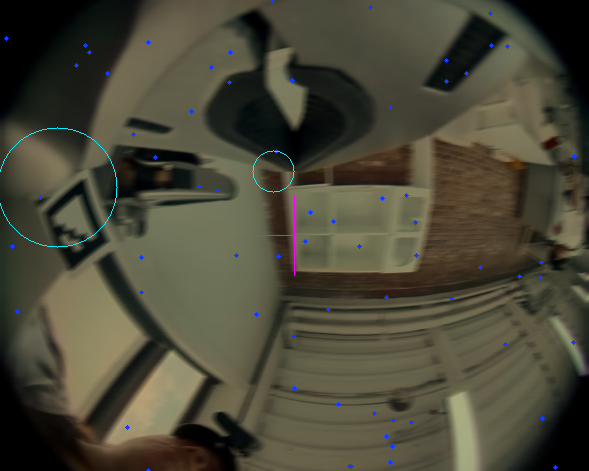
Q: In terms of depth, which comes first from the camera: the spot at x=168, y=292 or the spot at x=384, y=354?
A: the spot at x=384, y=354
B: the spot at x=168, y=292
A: B
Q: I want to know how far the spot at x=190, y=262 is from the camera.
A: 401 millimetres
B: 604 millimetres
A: B
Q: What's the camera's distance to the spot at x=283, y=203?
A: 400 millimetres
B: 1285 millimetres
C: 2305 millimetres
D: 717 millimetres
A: B
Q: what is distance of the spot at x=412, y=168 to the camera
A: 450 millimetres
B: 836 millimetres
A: B
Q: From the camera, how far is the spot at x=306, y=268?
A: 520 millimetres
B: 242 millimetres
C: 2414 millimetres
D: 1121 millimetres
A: D
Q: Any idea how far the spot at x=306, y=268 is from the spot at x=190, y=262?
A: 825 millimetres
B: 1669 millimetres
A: A
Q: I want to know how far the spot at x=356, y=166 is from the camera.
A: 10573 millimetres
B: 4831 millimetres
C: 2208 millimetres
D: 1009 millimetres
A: D
